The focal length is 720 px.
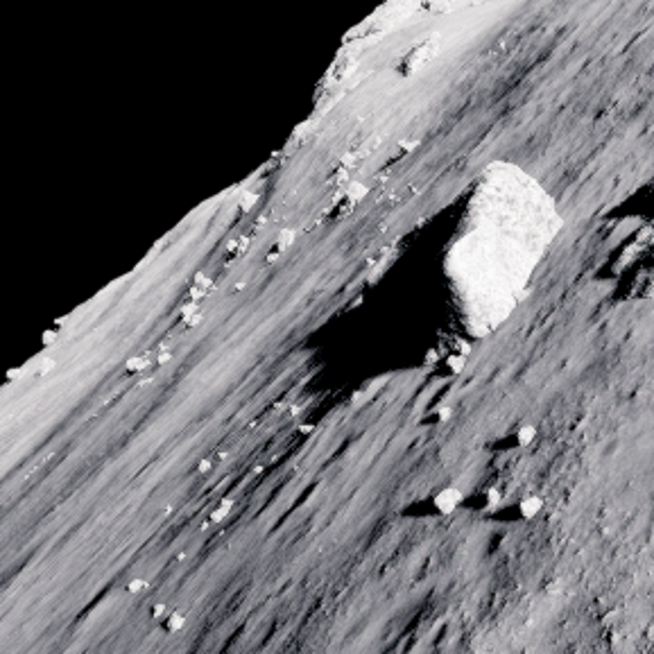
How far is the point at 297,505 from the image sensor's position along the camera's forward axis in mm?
14897

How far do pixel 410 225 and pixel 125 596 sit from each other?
65.2 ft

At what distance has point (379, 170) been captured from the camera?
5874cm

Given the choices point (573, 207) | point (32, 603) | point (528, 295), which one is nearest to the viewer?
point (528, 295)

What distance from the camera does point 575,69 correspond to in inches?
1286

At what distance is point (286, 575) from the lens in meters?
12.8

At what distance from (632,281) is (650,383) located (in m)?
2.91

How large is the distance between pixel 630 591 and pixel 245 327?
35.7 m

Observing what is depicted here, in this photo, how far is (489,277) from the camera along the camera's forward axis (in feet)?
48.8

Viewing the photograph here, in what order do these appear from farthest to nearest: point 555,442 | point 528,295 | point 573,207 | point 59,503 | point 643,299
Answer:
1. point 59,503
2. point 573,207
3. point 528,295
4. point 643,299
5. point 555,442

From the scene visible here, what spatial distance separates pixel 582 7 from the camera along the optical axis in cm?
4984

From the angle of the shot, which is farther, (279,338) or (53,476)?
(53,476)

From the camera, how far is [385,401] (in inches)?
634

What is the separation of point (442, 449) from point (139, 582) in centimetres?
914

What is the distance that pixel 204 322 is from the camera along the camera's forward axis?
6045 cm

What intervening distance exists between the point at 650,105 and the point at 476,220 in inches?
357

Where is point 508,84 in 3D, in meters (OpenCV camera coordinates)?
(11.77, -15.91, 45.52)

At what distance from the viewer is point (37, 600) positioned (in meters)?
23.8

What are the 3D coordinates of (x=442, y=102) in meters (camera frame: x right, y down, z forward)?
(10.44, -20.54, 63.54)

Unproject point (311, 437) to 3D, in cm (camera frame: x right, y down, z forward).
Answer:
(-40, 248, 1786)

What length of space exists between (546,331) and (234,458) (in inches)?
437

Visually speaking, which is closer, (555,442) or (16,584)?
(555,442)

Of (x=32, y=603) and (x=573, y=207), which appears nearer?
(x=573, y=207)
